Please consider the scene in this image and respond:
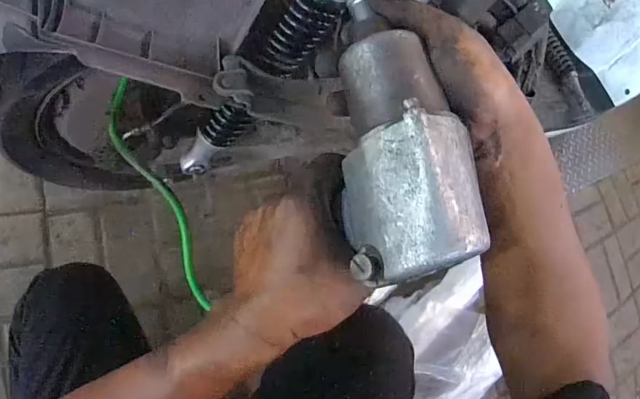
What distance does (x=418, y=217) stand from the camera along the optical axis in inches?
8.99

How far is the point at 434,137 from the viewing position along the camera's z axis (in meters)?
0.23

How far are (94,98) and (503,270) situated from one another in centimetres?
47.6

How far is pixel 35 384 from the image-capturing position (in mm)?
454

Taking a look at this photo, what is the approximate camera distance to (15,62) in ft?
1.25

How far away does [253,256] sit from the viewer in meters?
0.28

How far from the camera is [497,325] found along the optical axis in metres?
0.33

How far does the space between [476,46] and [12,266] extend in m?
0.88

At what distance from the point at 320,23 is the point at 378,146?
0.15m

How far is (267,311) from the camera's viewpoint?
0.847ft

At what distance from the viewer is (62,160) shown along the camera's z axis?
578 mm

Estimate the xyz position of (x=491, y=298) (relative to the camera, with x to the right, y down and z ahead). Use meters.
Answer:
(0.135, 0.079, 0.328)

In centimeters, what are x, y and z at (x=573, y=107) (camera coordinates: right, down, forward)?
(56.2, -17.5, 85.5)

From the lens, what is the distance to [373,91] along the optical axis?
0.830 ft

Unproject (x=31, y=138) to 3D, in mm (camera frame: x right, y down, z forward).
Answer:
(-376, -72, 498)
